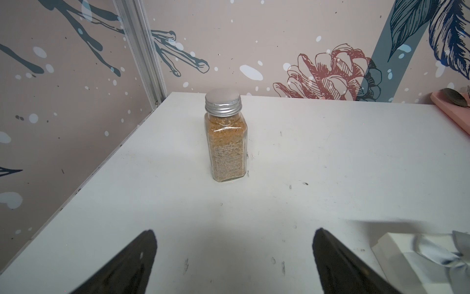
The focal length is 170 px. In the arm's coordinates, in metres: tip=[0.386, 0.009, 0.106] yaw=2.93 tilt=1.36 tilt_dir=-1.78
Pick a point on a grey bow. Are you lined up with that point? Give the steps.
Grey bow: pixel (428, 249)
Spot straight below the gripper: (235, 286)
Gap right in the image ≈ 0.165 m
Gap up in the image ≈ 0.014 m
Image right, in the arm's axes = (cos(yaw), sin(yaw)) = (cos(2.93), sin(2.93)) = (-0.978, 0.210)
Image up, in the arm's axes = (-sin(yaw), cos(yaw)) = (-0.210, -0.978)
Move = gap right × image right + gap up × image up = 0.165 × (-0.978, 0.210) + 0.014 × (-0.210, -0.978) = (-0.164, 0.021) m
New position = tip + move = (0.386, 0.009) + (-0.164, 0.021) = (0.222, 0.030) m
Distance to move = √((-0.164)² + 0.021²) = 0.165 m
Lined up (within 0.02 m)? 0.165 ≥ 0.02, so no
